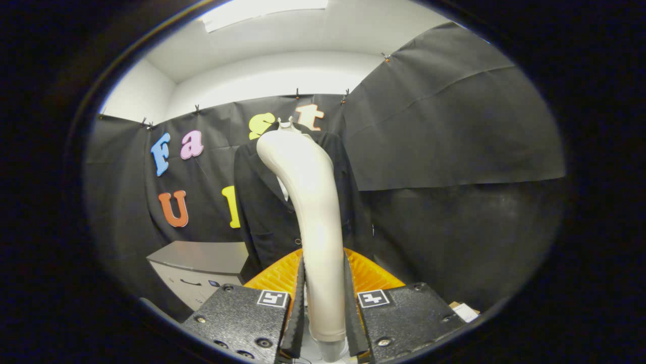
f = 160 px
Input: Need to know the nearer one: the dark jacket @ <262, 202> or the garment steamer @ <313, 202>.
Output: Going with the garment steamer.
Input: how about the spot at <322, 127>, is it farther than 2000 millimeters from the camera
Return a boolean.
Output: False
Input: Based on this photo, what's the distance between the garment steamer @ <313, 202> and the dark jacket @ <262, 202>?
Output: About 438 millimeters, straight-line.
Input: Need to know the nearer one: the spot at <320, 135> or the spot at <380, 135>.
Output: The spot at <320, 135> is closer to the camera.
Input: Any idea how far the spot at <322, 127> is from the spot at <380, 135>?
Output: The distance is about 486 millimeters.
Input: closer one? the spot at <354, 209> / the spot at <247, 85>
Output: The spot at <354, 209>.
